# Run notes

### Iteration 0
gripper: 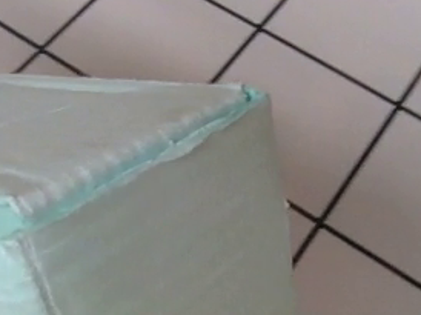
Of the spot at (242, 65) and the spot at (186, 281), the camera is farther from the spot at (242, 65).

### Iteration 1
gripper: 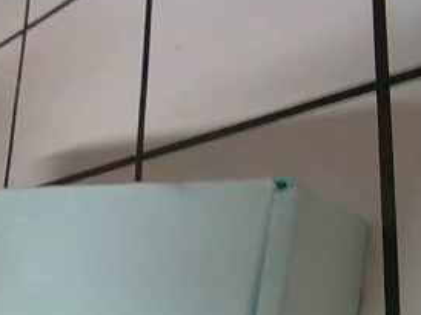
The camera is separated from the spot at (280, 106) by 8.2 in.

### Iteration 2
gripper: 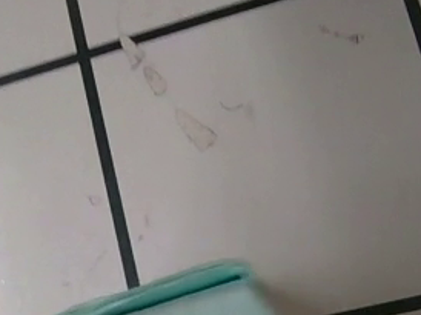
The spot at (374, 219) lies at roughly 7.1 in from the camera.
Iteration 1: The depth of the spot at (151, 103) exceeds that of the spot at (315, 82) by 1.9 in.
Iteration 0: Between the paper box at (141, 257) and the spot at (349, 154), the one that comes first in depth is the paper box at (141, 257).
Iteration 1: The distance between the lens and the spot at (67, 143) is 11.1 in.
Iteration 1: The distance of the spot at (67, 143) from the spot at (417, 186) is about 6.6 in.
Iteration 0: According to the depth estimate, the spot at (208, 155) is 3.3 in from the camera.
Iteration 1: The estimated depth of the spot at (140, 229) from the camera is 6.7 in.
